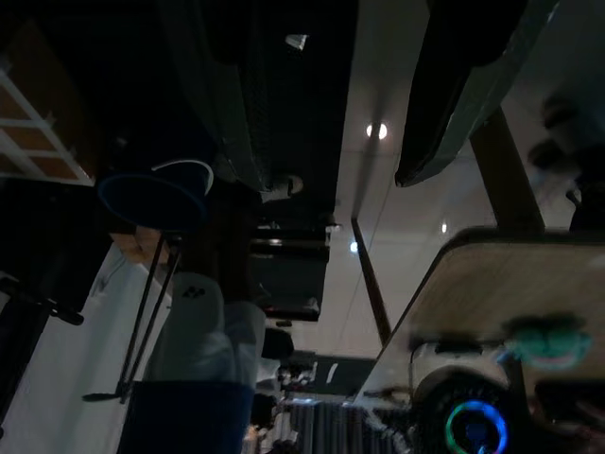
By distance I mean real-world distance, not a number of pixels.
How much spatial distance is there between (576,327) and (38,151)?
3.899ft

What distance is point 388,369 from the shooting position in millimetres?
713

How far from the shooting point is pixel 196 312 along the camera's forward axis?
0.990m

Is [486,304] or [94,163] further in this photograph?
[94,163]

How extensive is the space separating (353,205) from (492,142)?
0.999 meters

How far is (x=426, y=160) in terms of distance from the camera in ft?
0.277

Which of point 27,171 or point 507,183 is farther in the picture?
point 27,171

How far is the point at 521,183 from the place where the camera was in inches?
18.54

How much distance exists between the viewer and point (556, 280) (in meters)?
0.350

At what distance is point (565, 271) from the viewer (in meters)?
0.336

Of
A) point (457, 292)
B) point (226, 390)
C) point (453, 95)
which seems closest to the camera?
point (453, 95)

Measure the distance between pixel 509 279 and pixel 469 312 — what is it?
91mm

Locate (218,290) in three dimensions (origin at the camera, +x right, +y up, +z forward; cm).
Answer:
(-22.7, -15.7, 102.0)

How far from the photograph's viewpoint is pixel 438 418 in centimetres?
51.6

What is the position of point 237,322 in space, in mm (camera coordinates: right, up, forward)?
(-170, -234, 990)

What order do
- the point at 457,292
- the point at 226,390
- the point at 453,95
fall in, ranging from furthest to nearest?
the point at 226,390 > the point at 457,292 > the point at 453,95

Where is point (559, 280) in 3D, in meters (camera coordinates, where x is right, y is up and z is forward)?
(0.242, -0.045, 0.350)

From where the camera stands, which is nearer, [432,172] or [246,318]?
[432,172]

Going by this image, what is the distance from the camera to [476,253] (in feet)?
1.078

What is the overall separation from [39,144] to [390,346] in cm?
97.7

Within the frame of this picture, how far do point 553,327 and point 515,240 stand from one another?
0.204m

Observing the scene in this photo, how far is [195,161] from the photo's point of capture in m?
1.017

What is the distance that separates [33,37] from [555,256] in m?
1.134
